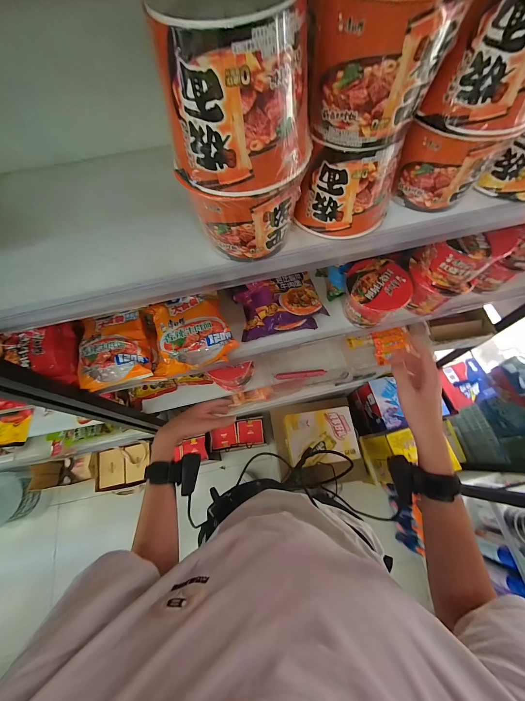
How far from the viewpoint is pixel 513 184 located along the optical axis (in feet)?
1.24

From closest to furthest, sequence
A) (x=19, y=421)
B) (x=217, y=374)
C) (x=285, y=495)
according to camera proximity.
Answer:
1. (x=285, y=495)
2. (x=217, y=374)
3. (x=19, y=421)

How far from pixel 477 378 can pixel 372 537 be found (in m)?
0.92

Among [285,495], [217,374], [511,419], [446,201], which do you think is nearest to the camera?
[446,201]

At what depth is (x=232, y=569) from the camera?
312 millimetres

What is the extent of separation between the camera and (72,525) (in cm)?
169.1

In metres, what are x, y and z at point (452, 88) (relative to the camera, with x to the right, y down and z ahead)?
(0.190, -0.262, 0.270)

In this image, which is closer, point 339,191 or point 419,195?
point 339,191

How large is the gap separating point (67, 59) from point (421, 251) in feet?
2.63

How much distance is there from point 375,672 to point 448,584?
9.99 inches

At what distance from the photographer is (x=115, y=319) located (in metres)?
0.60

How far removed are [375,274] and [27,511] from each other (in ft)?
6.78

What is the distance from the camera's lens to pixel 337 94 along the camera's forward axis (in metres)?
0.25

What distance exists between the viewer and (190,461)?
507mm

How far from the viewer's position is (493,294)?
67.4cm

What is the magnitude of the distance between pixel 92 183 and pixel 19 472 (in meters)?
1.47

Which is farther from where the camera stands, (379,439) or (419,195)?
(379,439)

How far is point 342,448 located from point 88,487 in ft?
5.21

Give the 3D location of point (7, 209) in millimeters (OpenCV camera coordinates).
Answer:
(-472, -260, 500)

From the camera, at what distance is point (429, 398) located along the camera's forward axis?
1.360ft

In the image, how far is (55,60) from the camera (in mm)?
513

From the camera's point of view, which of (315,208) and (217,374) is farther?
(217,374)

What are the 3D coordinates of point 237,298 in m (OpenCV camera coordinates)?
(-0.061, -0.125, 0.656)
